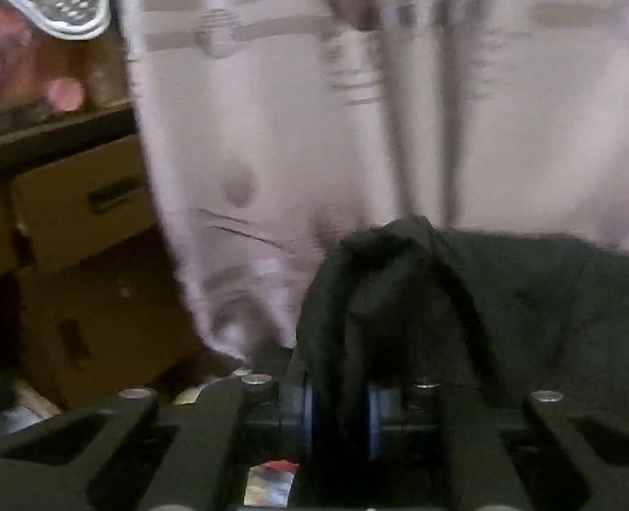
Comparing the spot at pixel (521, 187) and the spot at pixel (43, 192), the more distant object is the spot at pixel (43, 192).
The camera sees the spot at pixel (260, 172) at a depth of 82 cm.
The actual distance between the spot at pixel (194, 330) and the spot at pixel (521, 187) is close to 60 cm.
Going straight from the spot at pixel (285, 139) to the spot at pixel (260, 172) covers 7 cm.
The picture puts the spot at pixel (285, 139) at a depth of 77 cm.
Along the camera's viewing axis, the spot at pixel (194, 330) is 94 cm out.
